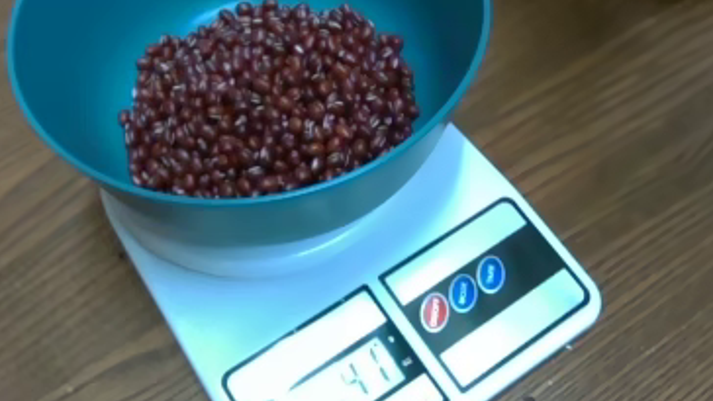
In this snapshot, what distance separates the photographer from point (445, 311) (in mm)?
251

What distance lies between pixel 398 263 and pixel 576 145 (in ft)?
0.389

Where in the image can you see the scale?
[384,353]

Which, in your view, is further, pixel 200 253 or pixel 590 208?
pixel 590 208

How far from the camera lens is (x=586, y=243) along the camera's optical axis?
28.6 cm

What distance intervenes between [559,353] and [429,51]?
13.5cm

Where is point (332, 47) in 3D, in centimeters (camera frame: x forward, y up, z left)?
(27.2, 6.4, 1.0)

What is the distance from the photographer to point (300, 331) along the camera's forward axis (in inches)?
9.66

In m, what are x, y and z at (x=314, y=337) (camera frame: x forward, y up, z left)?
(0.244, -0.053, 0.016)

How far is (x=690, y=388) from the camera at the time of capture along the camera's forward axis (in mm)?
251

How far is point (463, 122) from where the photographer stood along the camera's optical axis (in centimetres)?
32.4

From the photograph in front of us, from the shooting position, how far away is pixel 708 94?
0.330 meters

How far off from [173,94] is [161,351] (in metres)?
0.108

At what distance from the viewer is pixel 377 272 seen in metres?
0.257

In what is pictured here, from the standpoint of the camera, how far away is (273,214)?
188 millimetres

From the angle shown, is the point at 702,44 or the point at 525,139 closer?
the point at 525,139

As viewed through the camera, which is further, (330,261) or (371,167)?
(330,261)

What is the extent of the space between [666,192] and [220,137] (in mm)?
206
